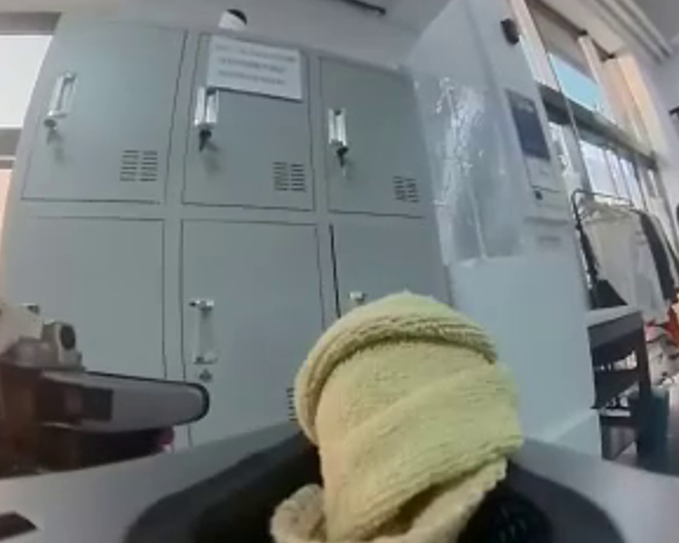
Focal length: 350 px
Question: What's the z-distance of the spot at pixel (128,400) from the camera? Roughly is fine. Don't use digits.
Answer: Eighteen centimetres

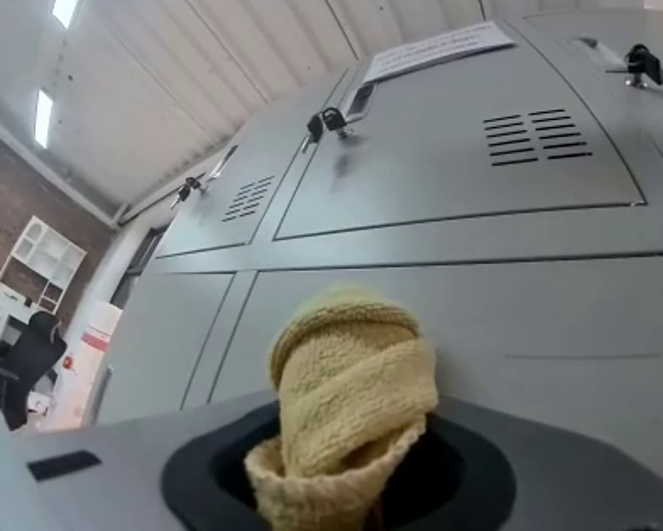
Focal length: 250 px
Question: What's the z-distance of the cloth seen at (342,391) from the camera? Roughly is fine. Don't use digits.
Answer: Six centimetres

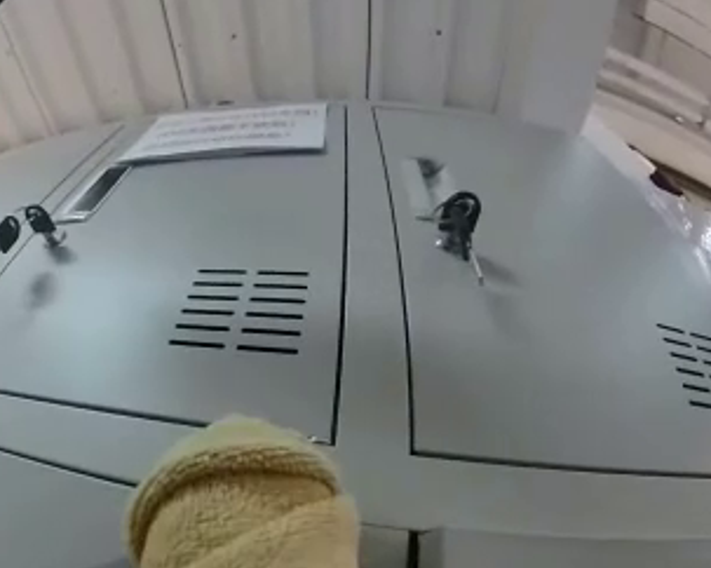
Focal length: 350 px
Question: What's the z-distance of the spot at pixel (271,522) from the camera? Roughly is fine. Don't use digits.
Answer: Six centimetres

